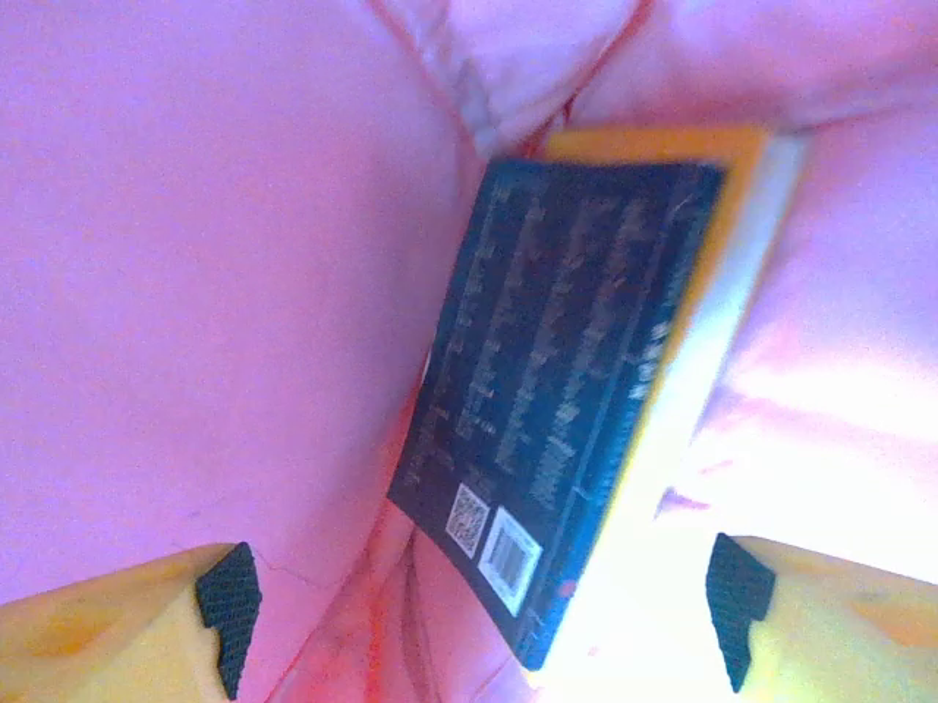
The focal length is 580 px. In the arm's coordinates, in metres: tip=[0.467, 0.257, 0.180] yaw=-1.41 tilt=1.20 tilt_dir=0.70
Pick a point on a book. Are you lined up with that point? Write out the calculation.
Book: at (572, 352)
Spot straight below the gripper: (787, 592)
Error right in the picture ≈ -0.055 m
Error up in the picture ≈ 0.089 m
Picture right, in the arm's axes = (cos(yaw), sin(yaw)) = (cos(-1.41), sin(-1.41)) = (0.160, -0.987)
Picture up, in the arm's axes = (-sin(yaw), cos(yaw)) = (0.987, 0.160)
Move = error right · picture right + error up · picture up = -0.055 · (0.160, -0.987) + 0.089 · (0.987, 0.160) = (0.079, 0.069) m
Goal = tip + move = (0.467, 0.257) + (0.079, 0.069) = (0.546, 0.326) m
Length of the move = √(0.079² + 0.069²) = 0.105 m
Lined up (within 0.02 m)? 0.105 ≥ 0.02, so no
